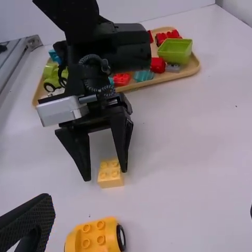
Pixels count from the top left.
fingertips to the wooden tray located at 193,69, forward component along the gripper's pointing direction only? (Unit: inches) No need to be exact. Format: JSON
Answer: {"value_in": 15}
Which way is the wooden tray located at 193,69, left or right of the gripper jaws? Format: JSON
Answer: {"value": "right"}
